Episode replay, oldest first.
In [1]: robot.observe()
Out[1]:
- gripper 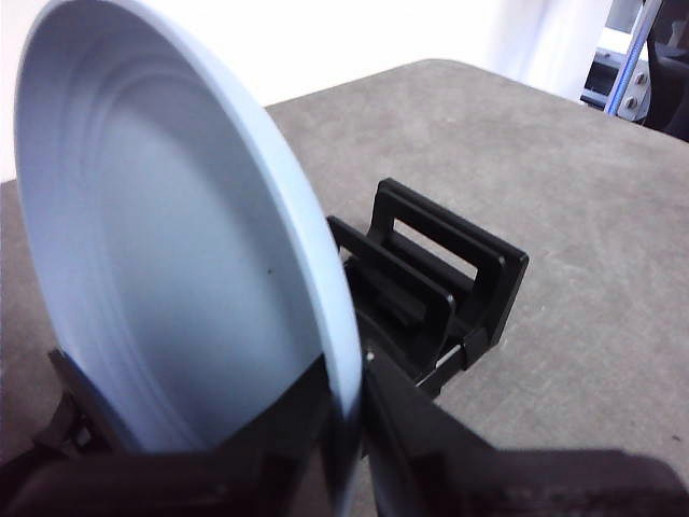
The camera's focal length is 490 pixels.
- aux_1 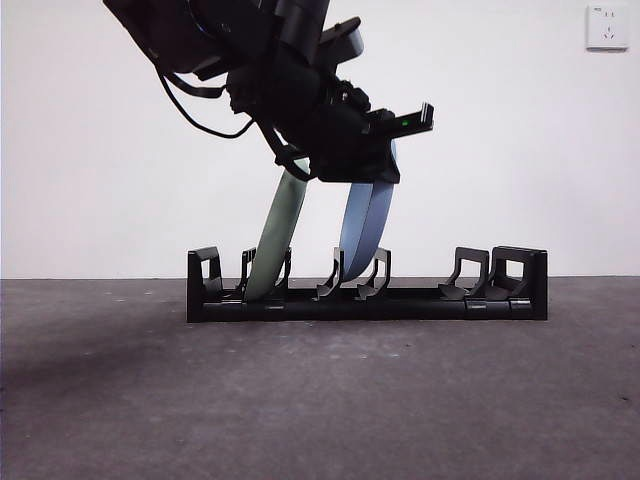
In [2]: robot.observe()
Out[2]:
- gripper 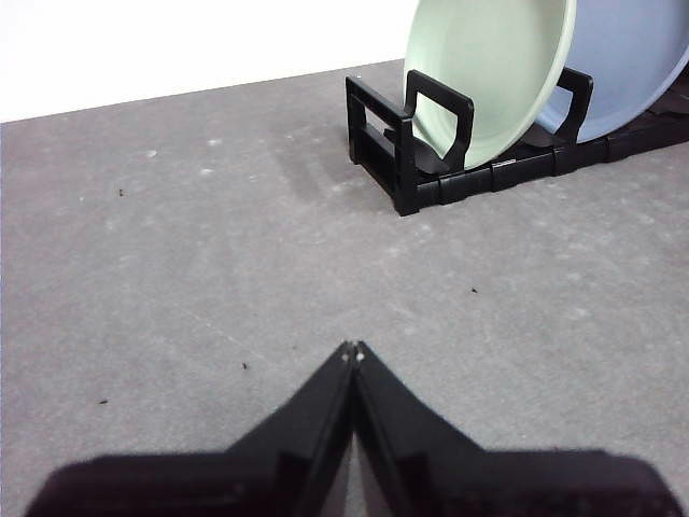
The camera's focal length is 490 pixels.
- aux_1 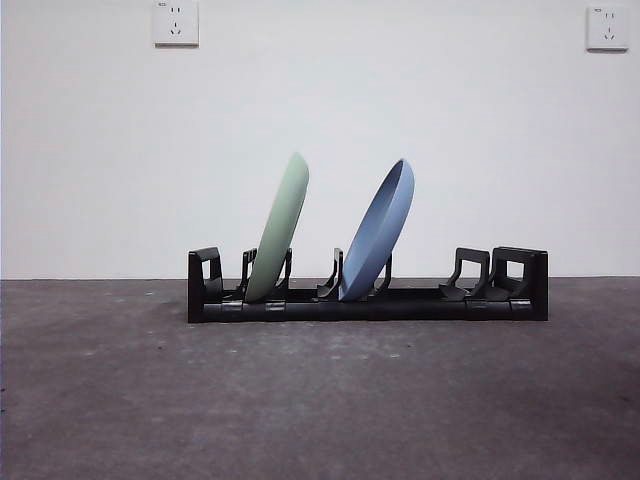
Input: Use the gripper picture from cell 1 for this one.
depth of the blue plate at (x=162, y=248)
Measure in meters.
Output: Roughly 0.181 m from the viewpoint.
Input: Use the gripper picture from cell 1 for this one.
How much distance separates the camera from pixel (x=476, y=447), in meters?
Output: The camera is 0.078 m from pixel (x=476, y=447).
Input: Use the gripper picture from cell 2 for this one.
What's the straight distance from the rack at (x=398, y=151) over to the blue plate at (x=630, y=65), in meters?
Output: Close to 0.220 m.
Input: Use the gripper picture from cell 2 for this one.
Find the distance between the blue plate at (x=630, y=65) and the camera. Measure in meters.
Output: Estimated at 0.411 m.
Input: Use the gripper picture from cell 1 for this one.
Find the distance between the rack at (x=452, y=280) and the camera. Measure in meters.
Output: 0.328 m.
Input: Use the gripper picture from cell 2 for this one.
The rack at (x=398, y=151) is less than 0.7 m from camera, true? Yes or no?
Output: yes
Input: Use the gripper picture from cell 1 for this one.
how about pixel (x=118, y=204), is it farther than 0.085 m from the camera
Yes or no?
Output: yes
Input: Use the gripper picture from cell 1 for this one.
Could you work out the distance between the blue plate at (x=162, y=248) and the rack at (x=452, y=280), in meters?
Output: Somewhere around 0.202 m.
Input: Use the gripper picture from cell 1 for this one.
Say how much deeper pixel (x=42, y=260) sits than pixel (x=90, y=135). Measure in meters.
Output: It's 0.029 m farther away.
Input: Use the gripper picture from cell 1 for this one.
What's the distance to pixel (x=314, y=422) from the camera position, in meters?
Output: I'd estimate 0.090 m.
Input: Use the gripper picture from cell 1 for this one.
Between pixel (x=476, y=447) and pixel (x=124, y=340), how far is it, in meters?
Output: About 0.183 m.
